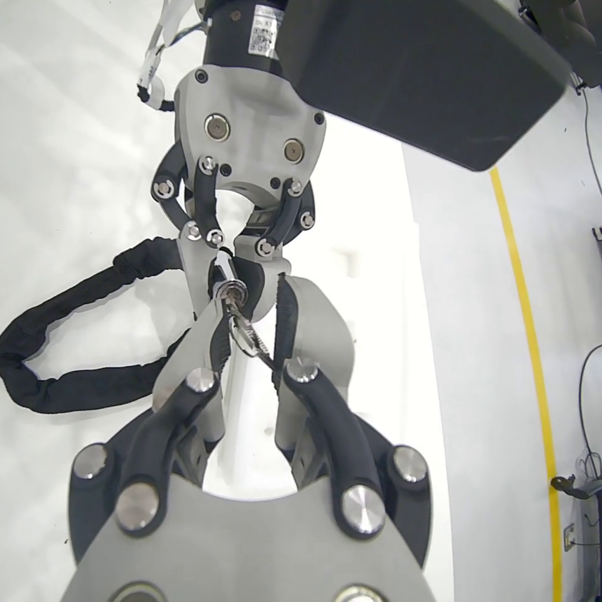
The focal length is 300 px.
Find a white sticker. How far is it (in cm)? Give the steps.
Pixel: (263, 41)
Edge pixels: (260, 55), (269, 6)
Size in the image = sqrt((269 - 260)^2 + (55 - 6)^2) = 50 px
Actual size ≈ 2.1 cm
Depth = focal length * actual size / size in the image = 300 * 2.1 / 50 = 12.6 cm
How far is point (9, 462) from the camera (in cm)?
24.4
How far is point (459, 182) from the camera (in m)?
1.436
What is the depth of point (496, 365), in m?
1.319
